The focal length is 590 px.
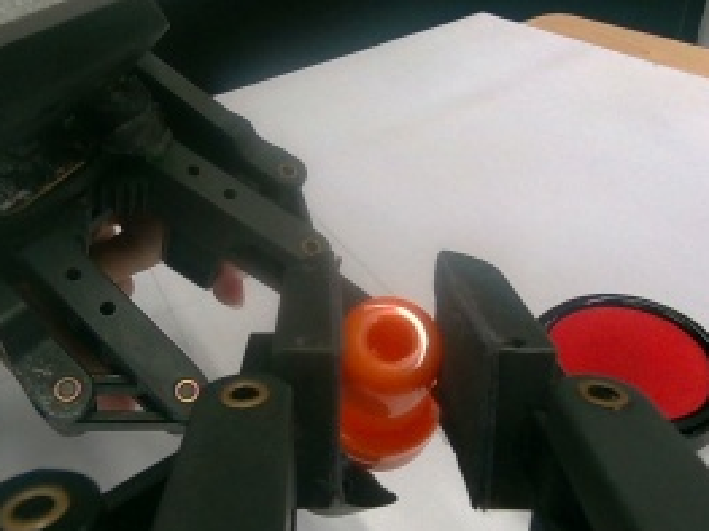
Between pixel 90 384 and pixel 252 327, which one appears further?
pixel 252 327

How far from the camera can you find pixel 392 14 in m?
0.755

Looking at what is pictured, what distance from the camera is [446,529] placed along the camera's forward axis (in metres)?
0.181

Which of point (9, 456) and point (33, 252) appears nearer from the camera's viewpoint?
point (33, 252)

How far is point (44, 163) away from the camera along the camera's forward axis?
4.54 inches

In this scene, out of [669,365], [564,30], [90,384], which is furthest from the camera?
[564,30]

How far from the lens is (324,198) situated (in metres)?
0.344

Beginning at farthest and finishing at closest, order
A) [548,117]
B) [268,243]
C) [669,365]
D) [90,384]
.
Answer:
[548,117] > [669,365] > [268,243] > [90,384]

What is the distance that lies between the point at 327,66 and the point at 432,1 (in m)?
0.365

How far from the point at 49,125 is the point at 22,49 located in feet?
0.088

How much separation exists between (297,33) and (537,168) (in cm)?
42.3

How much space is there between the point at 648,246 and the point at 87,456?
25.9 cm

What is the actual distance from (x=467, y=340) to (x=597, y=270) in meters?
0.207

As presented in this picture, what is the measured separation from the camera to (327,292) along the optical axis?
0.296 ft

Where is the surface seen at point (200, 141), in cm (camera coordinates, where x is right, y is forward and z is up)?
(-3.9, 14.6, 3.1)

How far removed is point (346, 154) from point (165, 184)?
257 millimetres

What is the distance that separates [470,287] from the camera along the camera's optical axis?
3.57 inches

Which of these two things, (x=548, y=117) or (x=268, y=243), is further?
(x=548, y=117)

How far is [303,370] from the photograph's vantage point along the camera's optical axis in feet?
0.242

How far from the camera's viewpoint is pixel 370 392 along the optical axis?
3.60 inches

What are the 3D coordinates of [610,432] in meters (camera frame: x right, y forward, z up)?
(0.028, 0.064, -0.018)

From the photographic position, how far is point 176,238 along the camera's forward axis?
158 millimetres

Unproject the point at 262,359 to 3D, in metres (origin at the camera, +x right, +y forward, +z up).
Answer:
(-0.012, 0.078, -0.013)
